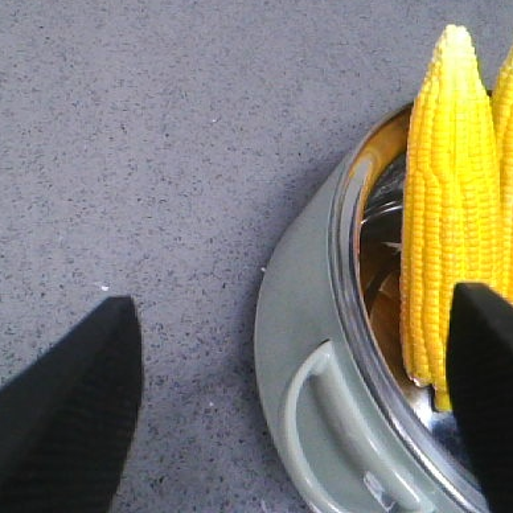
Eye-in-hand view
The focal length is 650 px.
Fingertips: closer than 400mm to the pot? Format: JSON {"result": true}
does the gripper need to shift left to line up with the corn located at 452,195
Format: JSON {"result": false}
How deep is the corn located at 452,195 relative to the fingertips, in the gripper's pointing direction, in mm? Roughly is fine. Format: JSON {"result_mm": 184}
